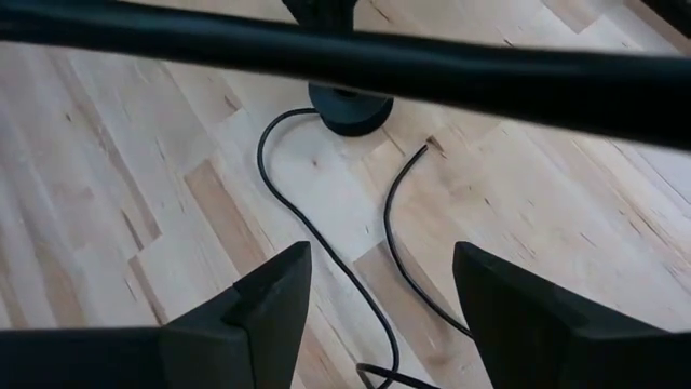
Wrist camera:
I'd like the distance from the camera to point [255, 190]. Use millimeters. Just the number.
311
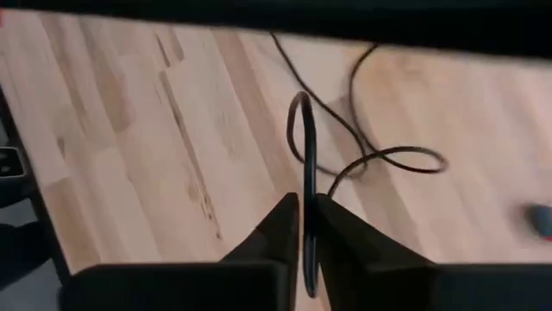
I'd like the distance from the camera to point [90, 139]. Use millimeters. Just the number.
373
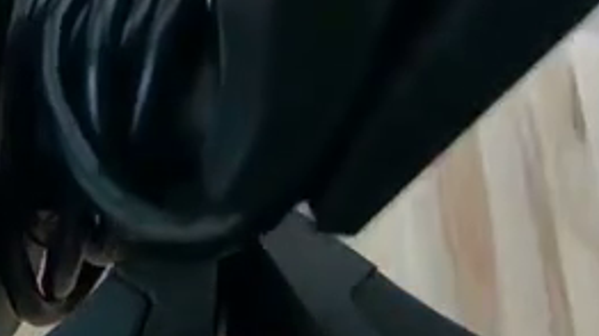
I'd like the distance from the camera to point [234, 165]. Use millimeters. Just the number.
64
